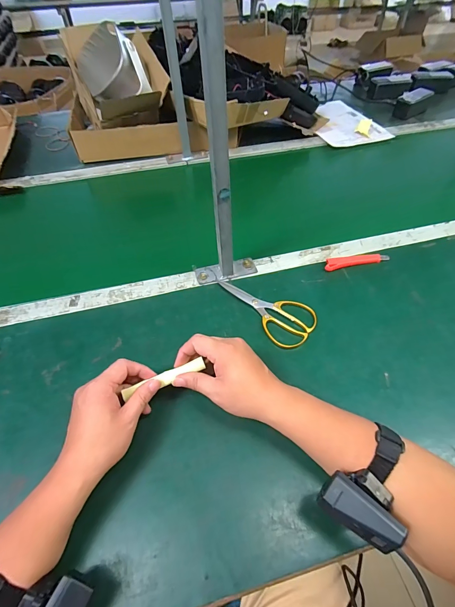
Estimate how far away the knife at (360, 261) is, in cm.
56.3
